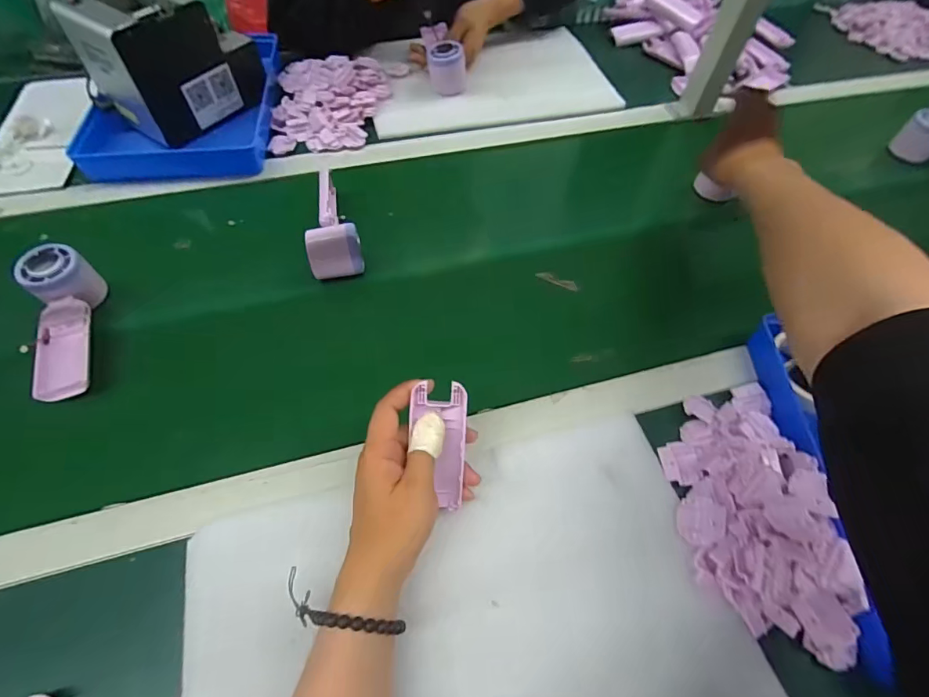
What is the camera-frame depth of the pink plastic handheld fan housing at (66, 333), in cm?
44.8
